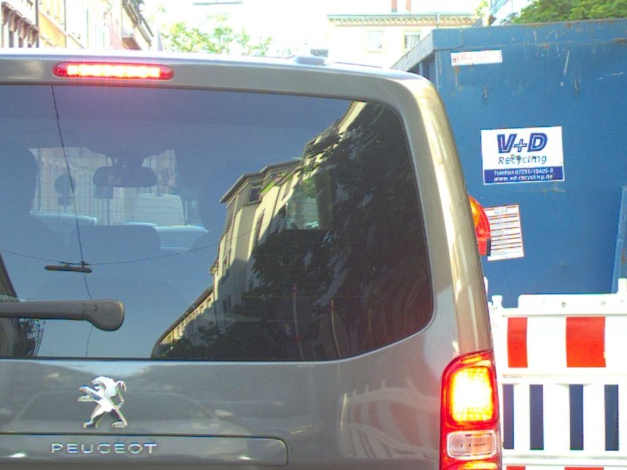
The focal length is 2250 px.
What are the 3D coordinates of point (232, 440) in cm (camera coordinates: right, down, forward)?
(-17, 43, 479)

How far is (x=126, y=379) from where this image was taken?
4.77 metres

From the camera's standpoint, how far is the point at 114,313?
4.85 meters

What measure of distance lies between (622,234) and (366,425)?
7.65m

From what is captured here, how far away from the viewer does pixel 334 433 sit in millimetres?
4826

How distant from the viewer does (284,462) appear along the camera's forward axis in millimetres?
4815

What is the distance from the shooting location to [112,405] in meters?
4.72

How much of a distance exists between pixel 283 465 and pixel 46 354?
0.56 metres

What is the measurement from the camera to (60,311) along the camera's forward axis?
4.79 meters

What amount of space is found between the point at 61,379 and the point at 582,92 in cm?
784

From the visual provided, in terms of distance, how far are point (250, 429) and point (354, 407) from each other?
8.9 inches

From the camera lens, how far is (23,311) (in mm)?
4744

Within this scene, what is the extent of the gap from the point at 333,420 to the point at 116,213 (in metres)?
0.65

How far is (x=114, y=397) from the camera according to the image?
4793mm

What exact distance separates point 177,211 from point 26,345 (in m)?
0.43

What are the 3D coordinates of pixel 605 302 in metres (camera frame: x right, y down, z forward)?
(1.57, 0.36, 12.10)

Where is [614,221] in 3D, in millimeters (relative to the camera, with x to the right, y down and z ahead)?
(1646, -76, 12307)

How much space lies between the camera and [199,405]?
4.80 meters
